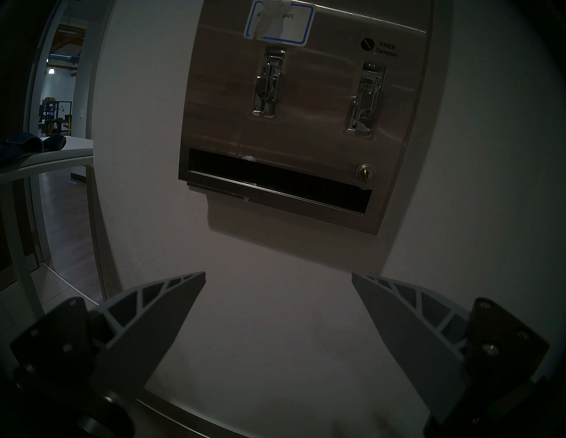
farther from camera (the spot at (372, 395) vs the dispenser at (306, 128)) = The spot at (372, 395)
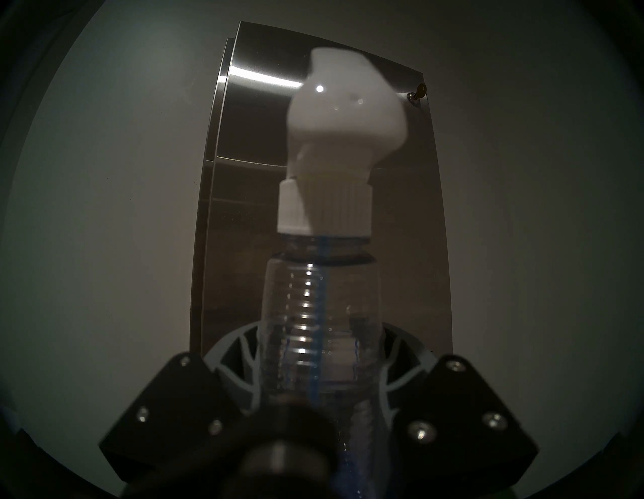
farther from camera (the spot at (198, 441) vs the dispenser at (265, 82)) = The dispenser at (265, 82)
